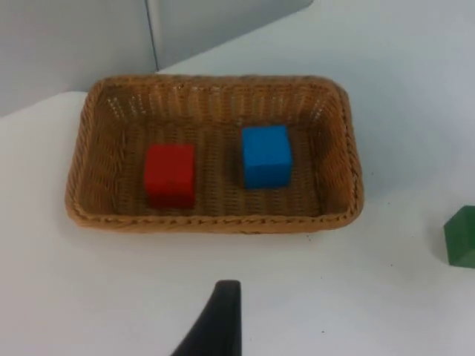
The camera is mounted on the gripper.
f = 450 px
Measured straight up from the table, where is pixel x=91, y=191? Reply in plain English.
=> Measured up from the table, pixel x=91, y=191 is at 5 centimeters.
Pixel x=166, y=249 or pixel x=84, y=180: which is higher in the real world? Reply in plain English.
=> Of pixel x=166, y=249 and pixel x=84, y=180, pixel x=84, y=180 is higher.
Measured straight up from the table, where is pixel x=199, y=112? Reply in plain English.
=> Relative to the table, the height of pixel x=199, y=112 is 3 centimeters.
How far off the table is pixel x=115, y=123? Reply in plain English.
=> Relative to the table, the height of pixel x=115, y=123 is 3 centimeters.
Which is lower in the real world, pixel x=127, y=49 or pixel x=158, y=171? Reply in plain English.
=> The one that's lower is pixel x=127, y=49.
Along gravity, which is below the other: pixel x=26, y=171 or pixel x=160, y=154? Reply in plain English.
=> Of pixel x=26, y=171 and pixel x=160, y=154, pixel x=26, y=171 is lower.
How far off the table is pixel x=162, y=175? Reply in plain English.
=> Pixel x=162, y=175 is 6 centimeters above the table.
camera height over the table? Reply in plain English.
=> The lens's height over the table is 46 centimeters.
